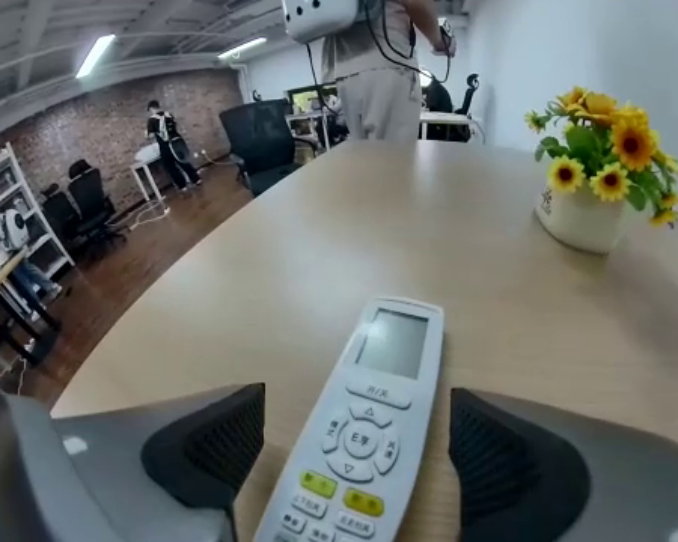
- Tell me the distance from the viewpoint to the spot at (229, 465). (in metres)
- 0.058m
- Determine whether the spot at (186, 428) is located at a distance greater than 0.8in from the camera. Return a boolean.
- true
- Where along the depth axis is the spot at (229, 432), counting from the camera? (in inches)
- 2.4in
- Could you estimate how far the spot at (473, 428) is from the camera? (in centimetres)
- 5.8cm
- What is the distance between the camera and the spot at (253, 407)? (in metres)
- 0.075m
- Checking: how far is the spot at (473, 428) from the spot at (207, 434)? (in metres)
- 0.082m
